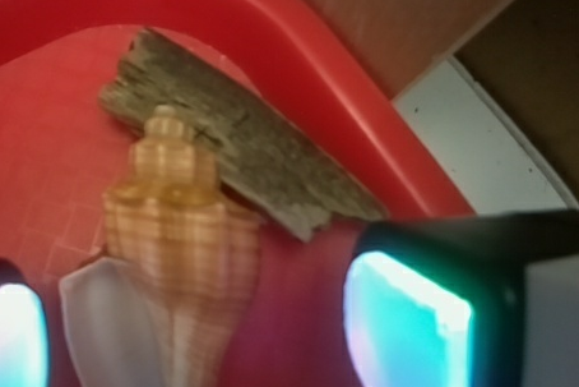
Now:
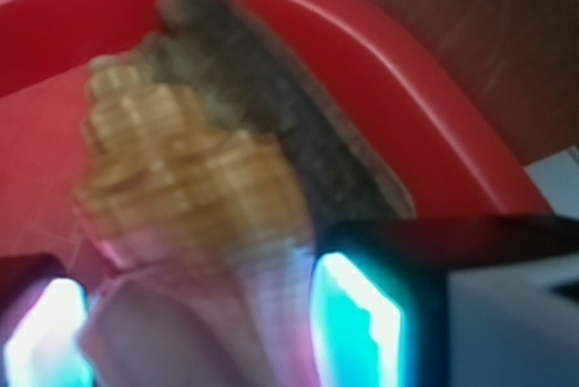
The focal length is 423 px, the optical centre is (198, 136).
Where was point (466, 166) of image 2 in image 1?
[336, 99]
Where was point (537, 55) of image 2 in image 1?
[381, 7]
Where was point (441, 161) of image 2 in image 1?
[320, 97]
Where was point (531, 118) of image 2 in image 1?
[387, 58]
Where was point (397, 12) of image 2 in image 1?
out of view
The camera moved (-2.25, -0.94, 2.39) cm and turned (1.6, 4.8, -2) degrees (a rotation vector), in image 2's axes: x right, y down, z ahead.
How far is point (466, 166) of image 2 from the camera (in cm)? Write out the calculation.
In image 1: (336, 99)
Lens distortion: too large to triangulate
Depth by eye ≈ 6.8 cm
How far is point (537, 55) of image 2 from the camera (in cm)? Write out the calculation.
In image 1: (381, 7)
Lens distortion: too large to triangulate
Depth by eye ≈ 6.1 cm
